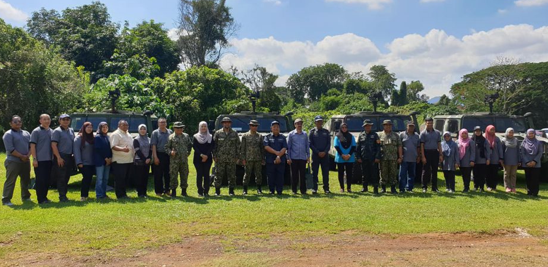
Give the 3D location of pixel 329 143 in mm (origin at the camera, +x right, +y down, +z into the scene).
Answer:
(1127, 194, 8675)

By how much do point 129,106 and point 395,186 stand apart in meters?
12.6

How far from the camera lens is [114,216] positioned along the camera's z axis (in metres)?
6.57

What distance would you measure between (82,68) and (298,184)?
25.1 metres

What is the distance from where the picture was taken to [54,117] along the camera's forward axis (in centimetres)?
2136

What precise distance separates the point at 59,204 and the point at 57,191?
6.10ft

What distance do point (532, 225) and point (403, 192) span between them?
2.77m

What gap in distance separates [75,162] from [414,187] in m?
7.22

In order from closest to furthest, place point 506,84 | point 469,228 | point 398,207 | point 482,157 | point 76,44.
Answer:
point 469,228 → point 398,207 → point 482,157 → point 76,44 → point 506,84

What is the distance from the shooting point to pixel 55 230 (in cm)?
587

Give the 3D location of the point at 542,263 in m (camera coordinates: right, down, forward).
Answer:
(2.94, 1.42, 4.64)

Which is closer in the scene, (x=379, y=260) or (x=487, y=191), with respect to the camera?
(x=379, y=260)

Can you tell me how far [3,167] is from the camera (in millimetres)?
13561

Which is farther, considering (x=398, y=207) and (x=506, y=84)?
(x=506, y=84)

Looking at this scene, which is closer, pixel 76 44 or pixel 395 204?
pixel 395 204

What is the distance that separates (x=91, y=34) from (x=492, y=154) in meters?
33.7

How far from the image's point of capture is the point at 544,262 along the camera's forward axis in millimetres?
4685

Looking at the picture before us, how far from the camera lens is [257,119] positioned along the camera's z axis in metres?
10.6

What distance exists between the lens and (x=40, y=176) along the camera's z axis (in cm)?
742

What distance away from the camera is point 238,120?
10.5 m

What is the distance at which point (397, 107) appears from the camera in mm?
40092

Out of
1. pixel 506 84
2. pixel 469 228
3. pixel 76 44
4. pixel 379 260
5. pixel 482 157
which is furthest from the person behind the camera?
pixel 506 84

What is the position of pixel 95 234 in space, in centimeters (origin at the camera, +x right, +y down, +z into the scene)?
(-239, 135, 571)
